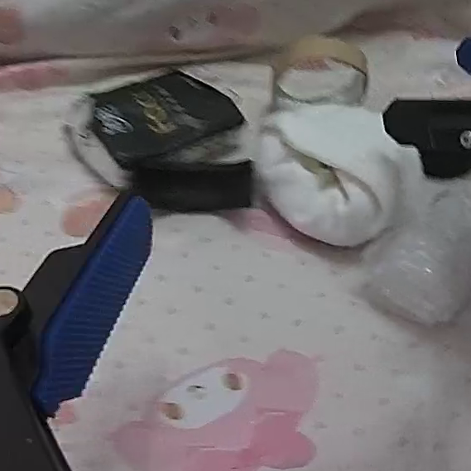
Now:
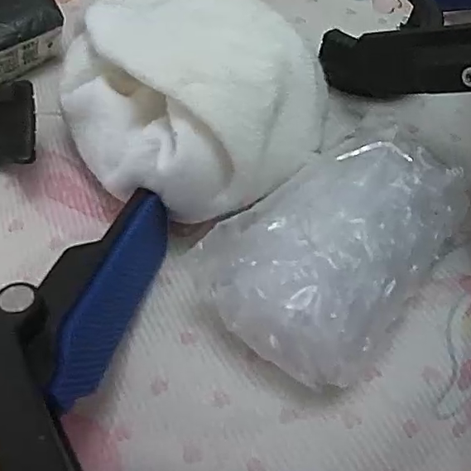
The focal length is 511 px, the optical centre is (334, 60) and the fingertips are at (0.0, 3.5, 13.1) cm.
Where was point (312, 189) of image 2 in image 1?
[423, 218]
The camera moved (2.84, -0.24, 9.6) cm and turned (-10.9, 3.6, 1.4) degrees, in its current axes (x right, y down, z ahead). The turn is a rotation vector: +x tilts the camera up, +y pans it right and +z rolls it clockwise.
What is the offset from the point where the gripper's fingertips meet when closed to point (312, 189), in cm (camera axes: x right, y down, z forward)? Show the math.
In image 1: (423, 218)
Lens distortion: too large to triangulate
Depth ≈ 10.2 cm
Right of the camera = (x − centre x) × depth ÷ focal length = (312 − 334) × 10.2 ÷ 511 = -0.4 cm
Down from the camera = (y − centre y) × depth ÷ focal length = (189 − 60) × 10.2 ÷ 511 = 2.6 cm
Offset = (right, down, depth) − fingertips = (-0.4, 2.6, 10.2) − (0.0, 3.5, 13.1) = (-0.4, -0.9, -2.9) cm
Would the fingertips close on that exact spot? maybe
